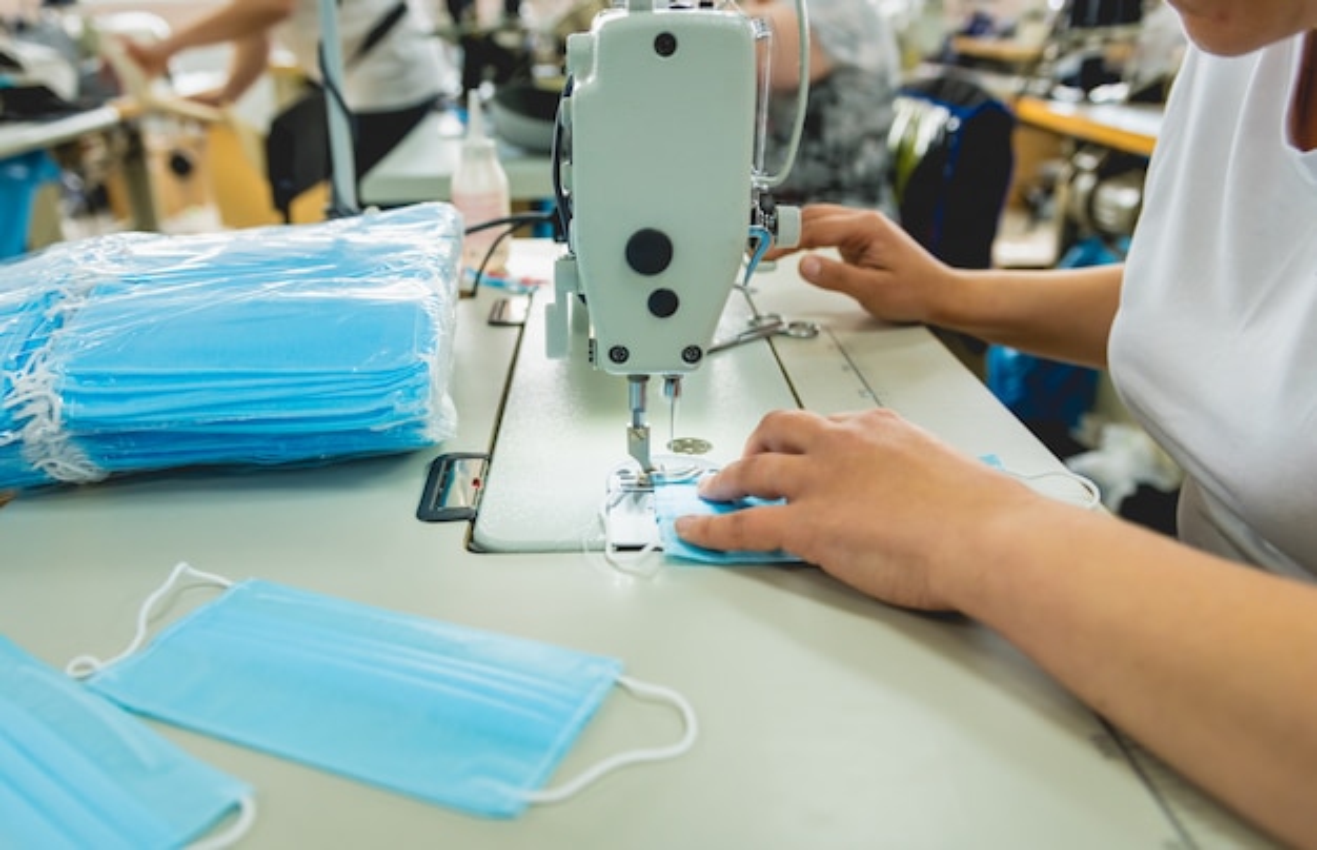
A straight line from the white elastic ear loop at pixel (x=632, y=754) to the scissors at pixel (x=766, y=331) would be 390 mm long.
Taking its longest dimension, the plastic bottle measures about 127 mm.
Of the white elastic ear loop at pixel (x=632, y=754) and the plastic bottle, the one nearer the lens is the white elastic ear loop.
Seen from the camera, the blue surgical mask on table at pixel (x=373, y=695) lies at a depth of 431 mm.
